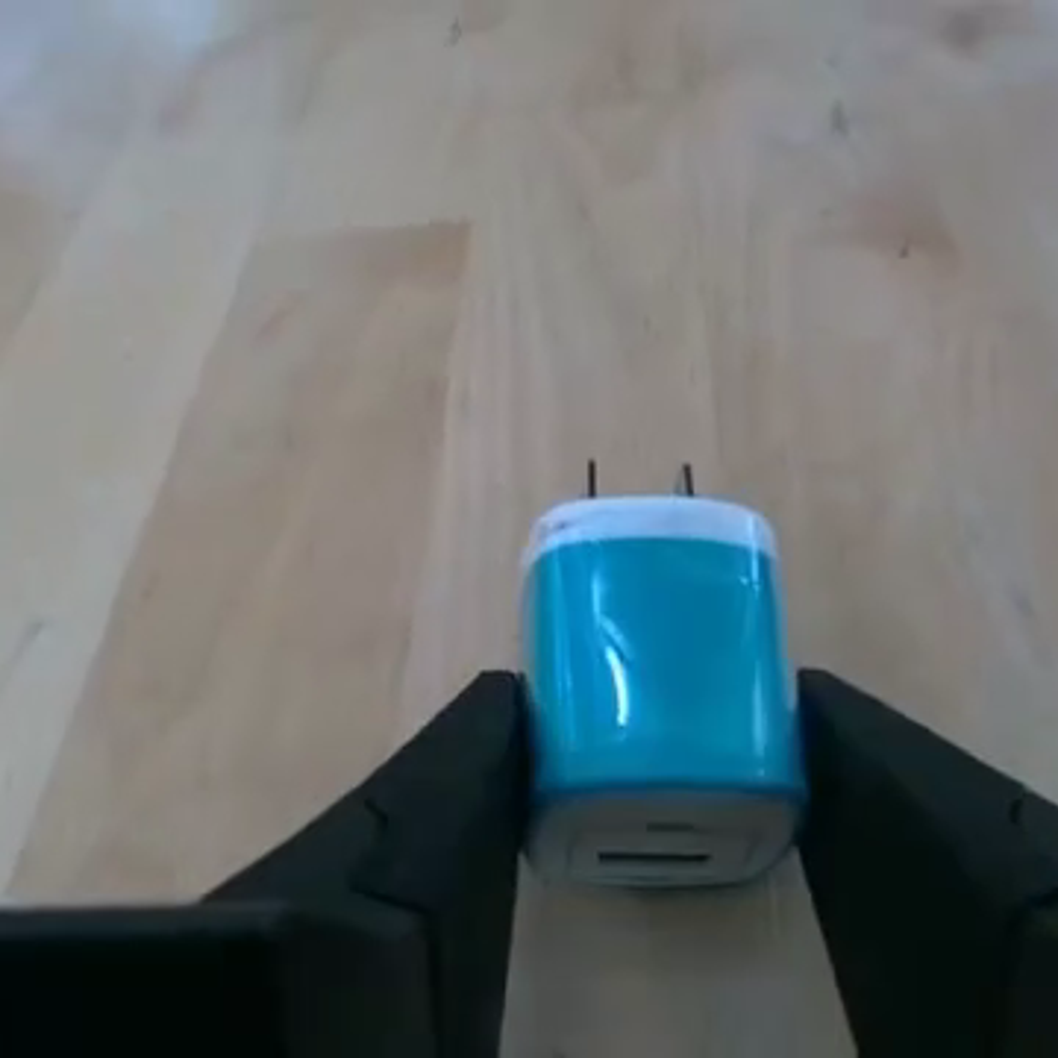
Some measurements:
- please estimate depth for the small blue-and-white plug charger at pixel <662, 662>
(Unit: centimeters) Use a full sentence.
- The range from the camera to the small blue-and-white plug charger at pixel <662, 662> is 9.5 cm.
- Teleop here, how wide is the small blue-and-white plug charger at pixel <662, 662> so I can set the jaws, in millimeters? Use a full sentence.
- The span of the small blue-and-white plug charger at pixel <662, 662> from edge to edge is 27 mm.
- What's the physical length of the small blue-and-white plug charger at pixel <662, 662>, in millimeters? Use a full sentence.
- Measured end to end, the small blue-and-white plug charger at pixel <662, 662> is approximately 42 mm.
